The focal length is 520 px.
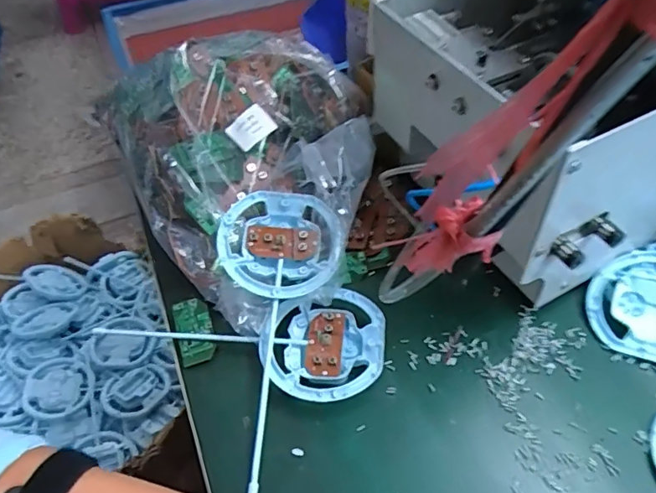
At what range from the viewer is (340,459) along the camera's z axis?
1.246 feet

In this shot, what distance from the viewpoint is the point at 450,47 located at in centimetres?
37.9

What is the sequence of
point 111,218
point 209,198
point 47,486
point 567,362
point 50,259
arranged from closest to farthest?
1. point 47,486
2. point 567,362
3. point 209,198
4. point 50,259
5. point 111,218

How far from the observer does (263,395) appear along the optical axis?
402 mm

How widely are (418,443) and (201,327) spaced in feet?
0.684

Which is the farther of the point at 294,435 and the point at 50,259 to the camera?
the point at 50,259

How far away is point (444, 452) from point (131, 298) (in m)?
0.760

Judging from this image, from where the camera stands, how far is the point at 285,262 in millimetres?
454

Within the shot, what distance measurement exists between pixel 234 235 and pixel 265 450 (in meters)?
0.187

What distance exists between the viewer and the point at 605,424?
15.15 inches

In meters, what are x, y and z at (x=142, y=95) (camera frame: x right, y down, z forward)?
(-0.179, -0.146, 0.534)

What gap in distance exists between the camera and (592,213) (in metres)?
0.368

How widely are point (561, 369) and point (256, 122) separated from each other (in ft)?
1.134

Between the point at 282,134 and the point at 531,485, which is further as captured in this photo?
the point at 282,134

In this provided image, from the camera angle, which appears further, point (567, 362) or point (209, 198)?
point (209, 198)

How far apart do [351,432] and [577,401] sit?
0.184 metres

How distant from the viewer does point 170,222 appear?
18.96 inches

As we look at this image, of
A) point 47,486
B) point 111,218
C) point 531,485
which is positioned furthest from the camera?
point 111,218

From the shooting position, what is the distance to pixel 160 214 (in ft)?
1.591

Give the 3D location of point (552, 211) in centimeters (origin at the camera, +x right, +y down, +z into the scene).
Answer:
(14.8, -2.3, 33.5)

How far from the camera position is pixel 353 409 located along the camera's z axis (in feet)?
1.340

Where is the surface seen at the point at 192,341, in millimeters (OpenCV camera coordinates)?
(-114, 81, 448)

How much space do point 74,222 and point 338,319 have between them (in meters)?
0.753
